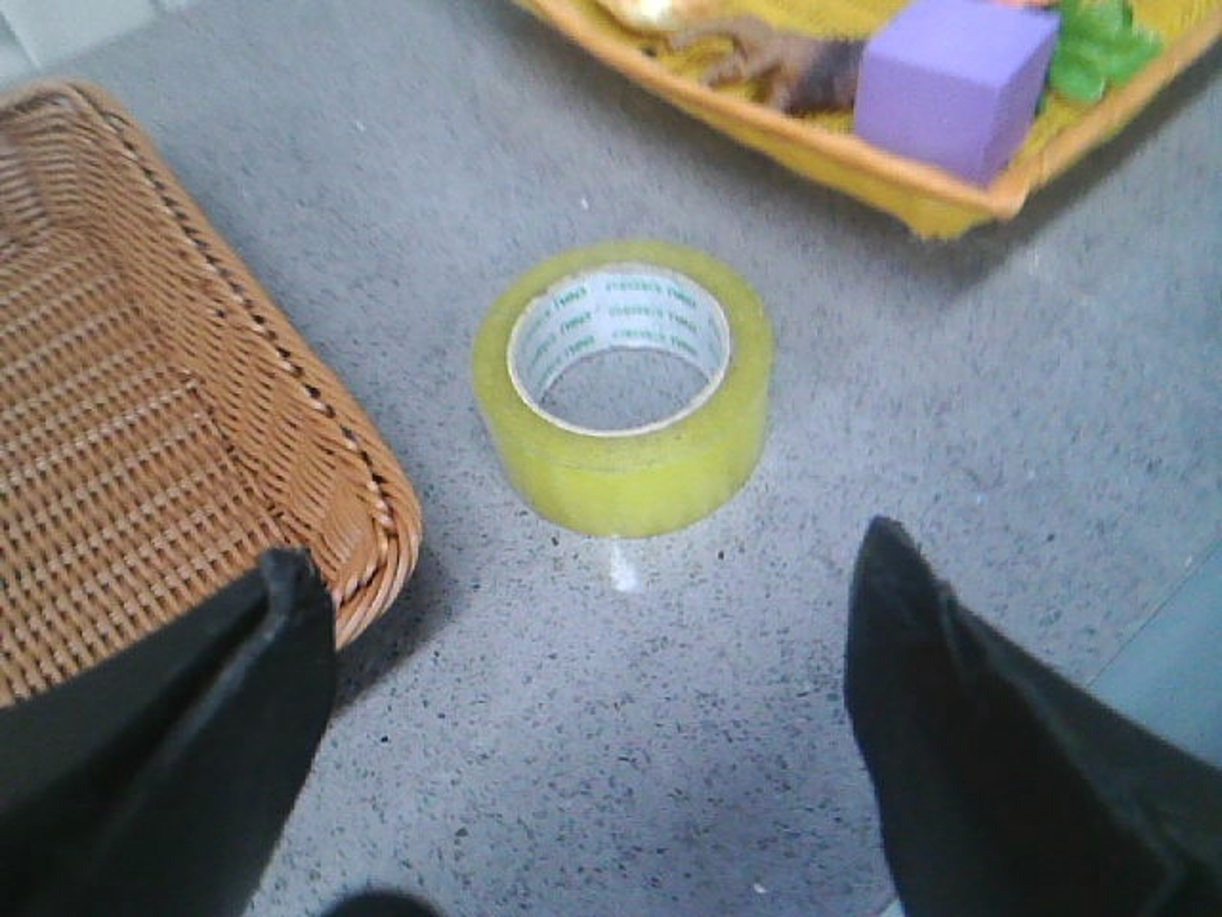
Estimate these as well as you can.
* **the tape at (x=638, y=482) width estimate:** 10.3 cm.
